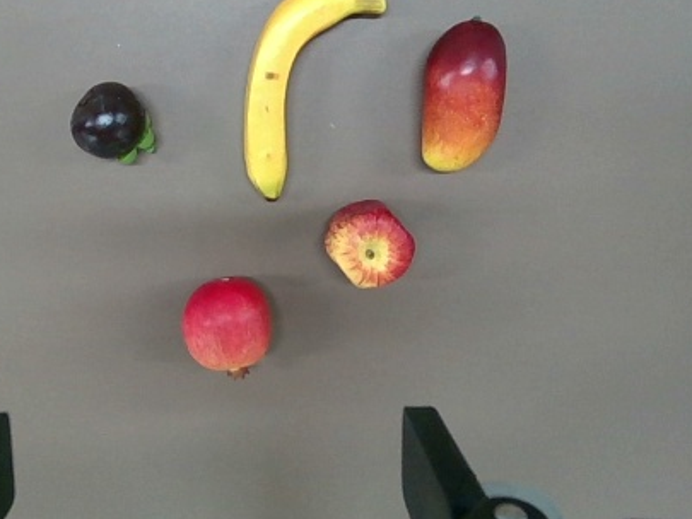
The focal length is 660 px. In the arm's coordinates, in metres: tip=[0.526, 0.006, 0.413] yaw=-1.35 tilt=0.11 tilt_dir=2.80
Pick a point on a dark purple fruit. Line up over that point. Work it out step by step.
Dark purple fruit: at (108, 123)
Where the gripper would land: (269, 163)
Offset right in the image ≈ -0.125 m
Offset up in the image ≈ 0.037 m
Image right, in the arm's axes = (cos(yaw), sin(yaw)) = (cos(-1.35), sin(-1.35)) = (0.219, -0.976)
Image up, in the arm's axes = (-sin(yaw), cos(yaw)) = (0.976, 0.219)
Move = offset right × image right + offset up × image up = -0.125 × (0.219, -0.976) + 0.037 × (0.976, 0.219) = (0.009, 0.130) m
Goal = tip + move = (0.526, 0.006) + (0.009, 0.130) = (0.535, 0.136) m
Distance to move = √(0.009² + 0.130²) = 0.130 m
Lined up already (within 0.02 m)? 0.130 ≥ 0.02, so no
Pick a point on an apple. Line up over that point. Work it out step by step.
Apple: at (368, 239)
Where the gripper would land: (269, 163)
Offset right in the image ≈ 0.078 m
Offset up in the image ≈ -0.056 m
Image right, in the arm's axes = (cos(yaw), sin(yaw)) = (cos(-1.35), sin(-1.35)) = (0.219, -0.976)
Image up, in the arm's axes = (-sin(yaw), cos(yaw)) = (0.976, 0.219)
Move = offset right × image right + offset up × image up = 0.078 × (0.219, -0.976) + (-0.056) × (0.976, 0.219) = (-0.038, -0.088) m
Goal = tip + move = (0.526, 0.006) + (-0.038, -0.088) = (0.488, -0.082) m
Distance to move = √((-0.038)² + (-0.088)²) = 0.096 m
Lined up already (within 0.02 m)? 0.096 ≥ 0.02, so no
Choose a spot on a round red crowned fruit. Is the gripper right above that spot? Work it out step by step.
Round red crowned fruit: at (226, 313)
Where the gripper would land: (269, 163)
Offset right in the image ≈ -0.036 m
Offset up in the image ≈ -0.119 m
Image right, in the arm's axes = (cos(yaw), sin(yaw)) = (cos(-1.35), sin(-1.35)) = (0.219, -0.976)
Image up, in the arm's axes = (-sin(yaw), cos(yaw)) = (0.976, 0.219)
Move = offset right × image right + offset up × image up = -0.036 × (0.219, -0.976) + (-0.119) × (0.976, 0.219) = (-0.124, 0.009) m
Goal = tip + move = (0.526, 0.006) + (-0.124, 0.009) = (0.402, 0.015) m
Distance to move = √((-0.124)² + 0.009²) = 0.124 m
Lined up (within 0.02 m)? 0.124 ≥ 0.02, so no
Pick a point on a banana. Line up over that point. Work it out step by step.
Banana: at (318, 5)
Where the gripper would land: (269, 163)
Offset right in the image ≈ 0.041 m
Offset up in the image ≈ 0.125 m
Image right, in the arm's axes = (cos(yaw), sin(yaw)) = (cos(-1.35), sin(-1.35)) = (0.219, -0.976)
Image up, in the arm's axes = (-sin(yaw), cos(yaw)) = (0.976, 0.219)
Move = offset right × image right + offset up × image up = 0.041 × (0.219, -0.976) + 0.125 × (0.976, 0.219) = (0.131, -0.013) m
Goal = tip + move = (0.526, 0.006) + (0.131, -0.013) = (0.657, -0.007) m
Distance to move = √(0.131² + (-0.013)²) = 0.132 m
Lined up already (within 0.02 m)? 0.132 ≥ 0.02, so no
